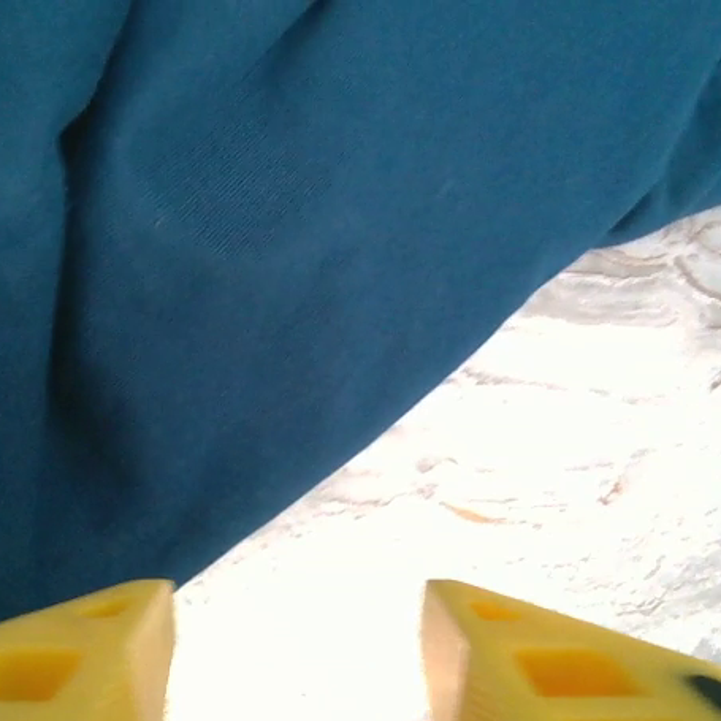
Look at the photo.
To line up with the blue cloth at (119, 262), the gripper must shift left.
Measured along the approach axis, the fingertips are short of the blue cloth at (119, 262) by 4.3 centimetres.
